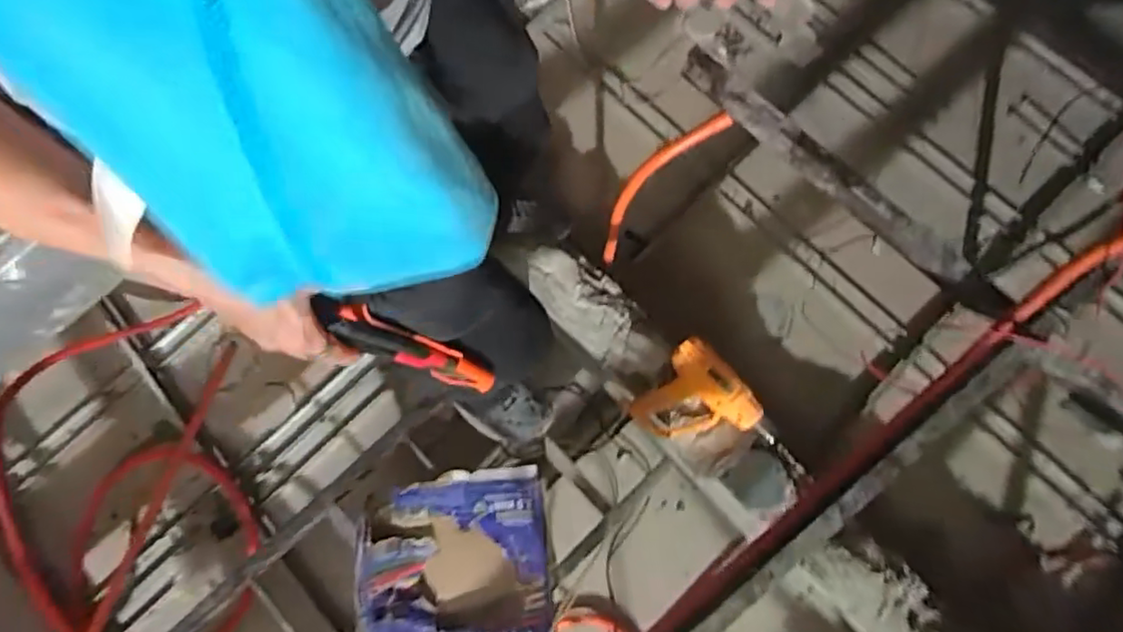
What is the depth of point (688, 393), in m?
1.15
